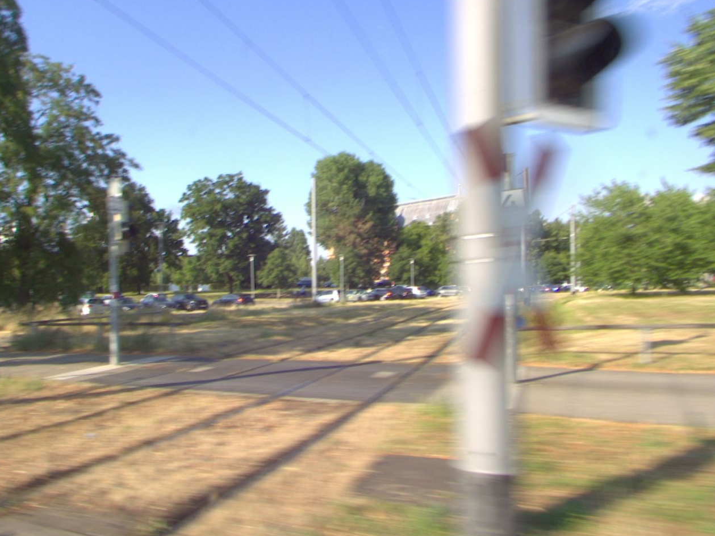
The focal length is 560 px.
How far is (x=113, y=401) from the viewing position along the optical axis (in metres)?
7.97

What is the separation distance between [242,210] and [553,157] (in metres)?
71.0

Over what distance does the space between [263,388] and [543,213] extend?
661cm

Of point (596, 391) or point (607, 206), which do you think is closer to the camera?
point (596, 391)

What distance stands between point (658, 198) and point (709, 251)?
6.34 meters

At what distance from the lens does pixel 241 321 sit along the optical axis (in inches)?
1062

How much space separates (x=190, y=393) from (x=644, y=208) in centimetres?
4408

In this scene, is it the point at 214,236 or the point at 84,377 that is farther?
the point at 214,236

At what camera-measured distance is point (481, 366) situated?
2.90 meters

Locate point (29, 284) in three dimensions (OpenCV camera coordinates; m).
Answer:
(-15.83, 0.76, 25.31)

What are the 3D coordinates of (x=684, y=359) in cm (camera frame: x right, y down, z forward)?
(584, 161, 1072)

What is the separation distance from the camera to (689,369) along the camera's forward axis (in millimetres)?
9894

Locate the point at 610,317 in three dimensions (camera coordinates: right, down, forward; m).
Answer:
(9.53, 1.84, 22.35)

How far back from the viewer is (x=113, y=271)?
7582 centimetres

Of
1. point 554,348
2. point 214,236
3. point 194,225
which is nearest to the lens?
point 554,348

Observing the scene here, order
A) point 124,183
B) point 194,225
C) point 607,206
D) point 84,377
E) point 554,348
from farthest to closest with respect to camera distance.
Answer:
1. point 194,225
2. point 607,206
3. point 124,183
4. point 84,377
5. point 554,348

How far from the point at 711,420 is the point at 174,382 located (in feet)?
25.4

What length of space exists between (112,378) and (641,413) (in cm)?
844

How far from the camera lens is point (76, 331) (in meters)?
16.7

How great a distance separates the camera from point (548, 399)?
310 inches

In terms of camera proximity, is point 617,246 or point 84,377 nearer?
point 84,377

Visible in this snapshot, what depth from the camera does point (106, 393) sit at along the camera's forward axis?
8539mm

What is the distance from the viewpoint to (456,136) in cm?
333
